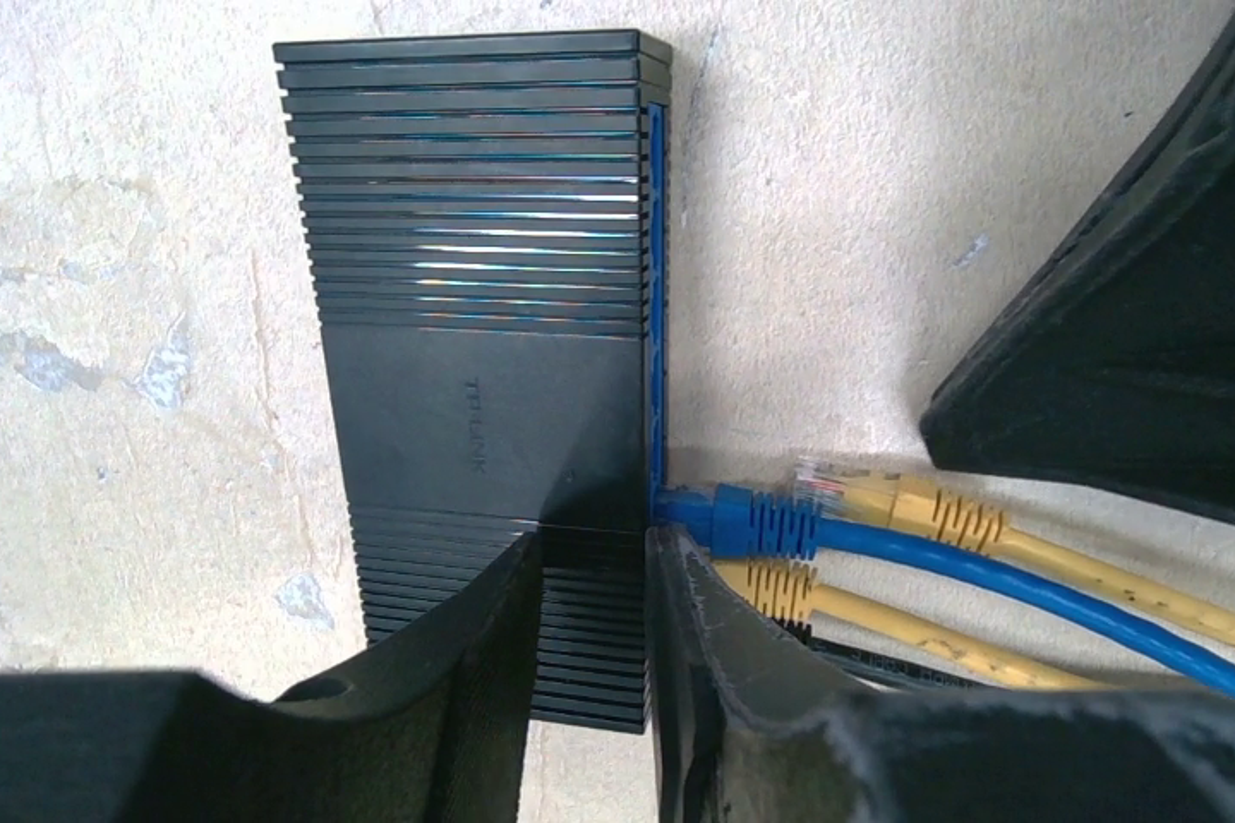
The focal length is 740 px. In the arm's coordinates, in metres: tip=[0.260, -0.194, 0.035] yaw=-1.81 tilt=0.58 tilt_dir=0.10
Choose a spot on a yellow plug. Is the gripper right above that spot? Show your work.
Yellow plug: pixel (781, 587)
Where the gripper would land: (605, 538)
Offset right in the picture ≈ 0.035 m
Offset up in the picture ≈ -0.012 m
Picture right, in the arm's axes = (cos(yaw), sin(yaw)) = (cos(-1.81), sin(-1.81)) = (-0.237, -0.972)
Picture up, in the arm's axes = (-sin(yaw), cos(yaw)) = (0.972, -0.237)
Move = offset right × picture right + offset up × picture up = 0.035 × (-0.237, -0.972) + (-0.012) × (0.972, -0.237) = (-0.020, -0.031) m
Goal = tip + move = (0.260, -0.194) + (-0.020, -0.031) = (0.240, -0.225) m
Distance to move = √((-0.020)² + (-0.031)²) = 0.037 m
Lined up (within 0.02 m)? 0.037 ≥ 0.02, so no
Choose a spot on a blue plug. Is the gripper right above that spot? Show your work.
Blue plug: pixel (729, 511)
Where the gripper would land: (605, 538)
Offset right in the picture ≈ 0.024 m
Offset up in the picture ≈ 0.004 m
Picture right, in the arm's axes = (cos(yaw), sin(yaw)) = (cos(-1.81), sin(-1.81)) = (-0.237, -0.972)
Picture up, in the arm's axes = (-sin(yaw), cos(yaw)) = (0.972, -0.237)
Move = offset right × picture right + offset up × picture up = 0.024 × (-0.237, -0.972) + 0.004 × (0.972, -0.237) = (-0.002, -0.024) m
Goal = tip + move = (0.260, -0.194) + (-0.002, -0.024) = (0.258, -0.218) m
Distance to move = √((-0.002)² + (-0.024)²) = 0.024 m
Lined up (within 0.02 m)? 0.024 ≥ 0.02, so no
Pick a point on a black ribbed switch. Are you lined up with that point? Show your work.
Black ribbed switch: pixel (481, 309)
Where the gripper would land: (605, 538)
Offset right in the picture ≈ -0.022 m
Offset up in the picture ≈ 0.046 m
Picture right, in the arm's axes = (cos(yaw), sin(yaw)) = (cos(-1.81), sin(-1.81)) = (-0.237, -0.972)
Picture up, in the arm's axes = (-sin(yaw), cos(yaw)) = (0.972, -0.237)
Move = offset right × picture right + offset up × picture up = -0.022 × (-0.237, -0.972) + 0.046 × (0.972, -0.237) = (0.050, 0.010) m
Goal = tip + move = (0.260, -0.194) + (0.050, 0.010) = (0.310, -0.184) m
Distance to move = √(0.050² + 0.010²) = 0.051 m
Lined up (within 0.02 m)? 0.051 ≥ 0.02, so no
